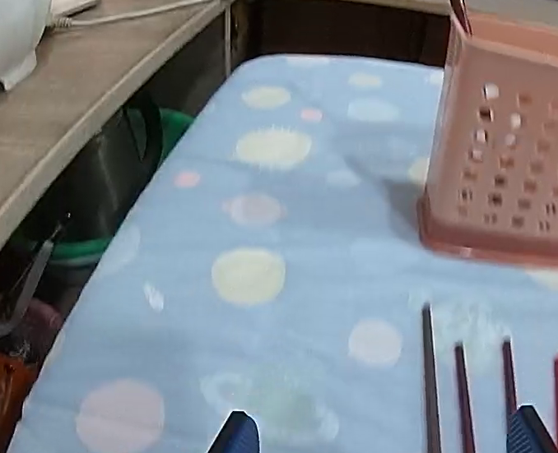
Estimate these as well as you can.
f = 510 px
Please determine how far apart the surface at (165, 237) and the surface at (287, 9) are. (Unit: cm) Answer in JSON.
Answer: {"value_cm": 62.8}
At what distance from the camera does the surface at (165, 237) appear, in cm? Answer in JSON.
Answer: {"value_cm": 34.1}
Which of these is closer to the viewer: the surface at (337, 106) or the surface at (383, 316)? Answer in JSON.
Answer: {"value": "surface at (383, 316)"}
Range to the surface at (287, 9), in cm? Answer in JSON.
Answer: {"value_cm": 83.0}
